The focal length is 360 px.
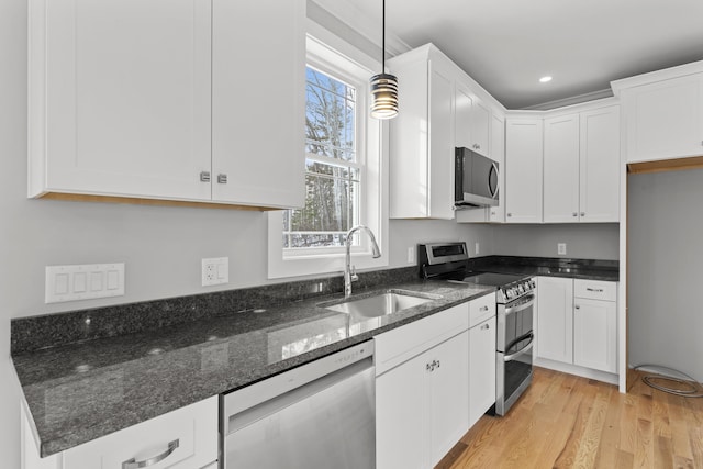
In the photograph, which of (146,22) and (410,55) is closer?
(146,22)

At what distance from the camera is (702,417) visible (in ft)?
8.14

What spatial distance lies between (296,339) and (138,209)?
745mm

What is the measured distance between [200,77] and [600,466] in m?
2.72

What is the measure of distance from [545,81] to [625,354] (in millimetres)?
2421

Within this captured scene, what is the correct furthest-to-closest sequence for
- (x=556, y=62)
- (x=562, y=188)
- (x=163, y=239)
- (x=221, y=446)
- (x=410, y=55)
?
(x=562, y=188) > (x=556, y=62) > (x=410, y=55) > (x=163, y=239) > (x=221, y=446)

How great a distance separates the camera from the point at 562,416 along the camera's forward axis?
253 centimetres

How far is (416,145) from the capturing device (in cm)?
241

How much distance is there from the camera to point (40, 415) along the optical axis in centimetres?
70

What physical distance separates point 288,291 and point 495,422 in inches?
68.9

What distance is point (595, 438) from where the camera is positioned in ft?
7.44

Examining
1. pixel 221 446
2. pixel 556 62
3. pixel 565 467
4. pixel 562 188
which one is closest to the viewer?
pixel 221 446

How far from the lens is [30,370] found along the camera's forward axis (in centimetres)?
94

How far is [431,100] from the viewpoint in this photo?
92.8 inches

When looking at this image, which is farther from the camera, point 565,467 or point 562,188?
point 562,188

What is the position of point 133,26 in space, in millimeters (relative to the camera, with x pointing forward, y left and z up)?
(1023, 615, 586)

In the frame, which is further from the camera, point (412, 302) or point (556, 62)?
point (556, 62)

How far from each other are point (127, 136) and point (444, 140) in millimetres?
1992

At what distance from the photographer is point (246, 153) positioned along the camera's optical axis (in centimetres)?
130

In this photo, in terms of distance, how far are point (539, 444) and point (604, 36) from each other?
9.03ft

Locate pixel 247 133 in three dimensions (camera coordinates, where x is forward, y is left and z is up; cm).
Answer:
(131, 37, 36)

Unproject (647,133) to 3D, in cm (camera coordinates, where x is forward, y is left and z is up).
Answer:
(278, -227, 77)

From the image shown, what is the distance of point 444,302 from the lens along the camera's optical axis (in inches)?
74.6
